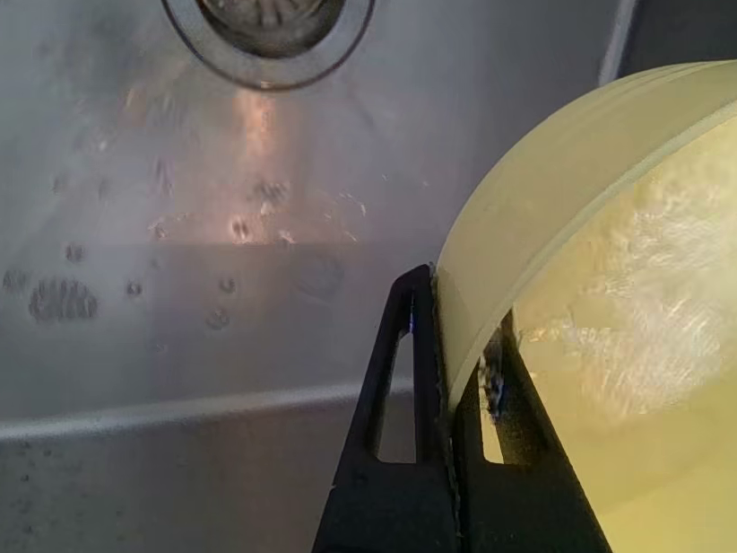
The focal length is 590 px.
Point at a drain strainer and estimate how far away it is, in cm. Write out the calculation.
Location: (273, 33)
Edge pixels: (180, 35), (360, 35)
Size in the image = 360 - 180 = 180 px
Physical size ≈ 10.7 cm
Depth = focal length × physical size / size in the image = 590 × 10.7 / 180 = 35.1 cm
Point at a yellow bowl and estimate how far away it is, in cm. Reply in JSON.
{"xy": [700, 231], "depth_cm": 15.2}
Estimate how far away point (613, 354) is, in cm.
16.7
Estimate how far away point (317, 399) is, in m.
0.431
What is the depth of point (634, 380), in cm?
16.9
